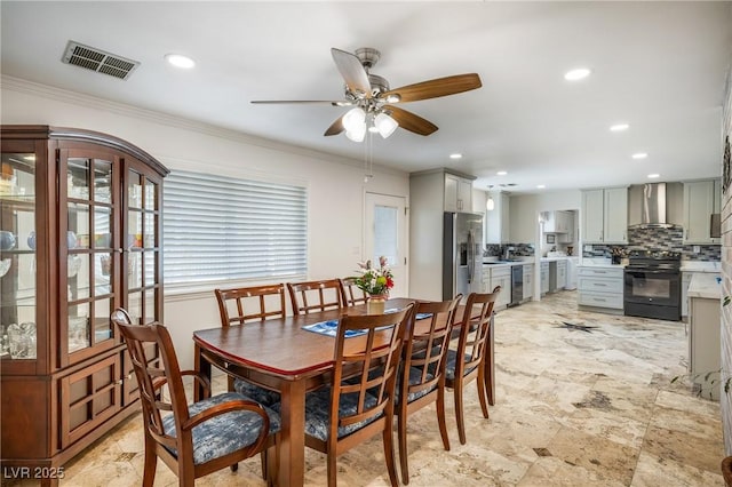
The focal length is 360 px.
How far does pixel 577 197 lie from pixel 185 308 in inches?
292

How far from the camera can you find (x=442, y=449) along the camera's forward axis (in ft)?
7.38

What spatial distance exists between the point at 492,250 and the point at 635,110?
17.1 feet

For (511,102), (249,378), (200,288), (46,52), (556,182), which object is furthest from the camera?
(556,182)

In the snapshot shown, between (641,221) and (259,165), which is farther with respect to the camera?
(641,221)

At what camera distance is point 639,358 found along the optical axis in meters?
4.04

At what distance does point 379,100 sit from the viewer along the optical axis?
2.01 m

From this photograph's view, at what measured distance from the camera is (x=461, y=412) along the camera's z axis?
231cm

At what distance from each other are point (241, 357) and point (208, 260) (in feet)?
6.91

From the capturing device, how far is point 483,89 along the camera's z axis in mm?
2518

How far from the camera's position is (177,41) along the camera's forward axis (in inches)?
76.7

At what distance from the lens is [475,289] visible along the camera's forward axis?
227 inches

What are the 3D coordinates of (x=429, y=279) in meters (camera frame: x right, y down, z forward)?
(0.97, 0.55, 5.48)

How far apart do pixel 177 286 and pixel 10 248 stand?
4.41 feet

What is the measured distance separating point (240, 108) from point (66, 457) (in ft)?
8.32

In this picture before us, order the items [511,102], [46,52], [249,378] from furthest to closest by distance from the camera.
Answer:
[511,102] → [46,52] → [249,378]

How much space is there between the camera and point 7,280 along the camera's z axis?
202 centimetres

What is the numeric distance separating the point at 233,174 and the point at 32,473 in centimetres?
260

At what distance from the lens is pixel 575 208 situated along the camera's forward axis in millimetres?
7480

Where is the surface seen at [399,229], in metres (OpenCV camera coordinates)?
(0.52, -0.22, 5.52)

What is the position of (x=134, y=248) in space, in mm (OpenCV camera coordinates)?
(-1684, 37, 2615)

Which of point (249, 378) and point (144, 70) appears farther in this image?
point (144, 70)

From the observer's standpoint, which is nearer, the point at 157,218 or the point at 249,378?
the point at 249,378
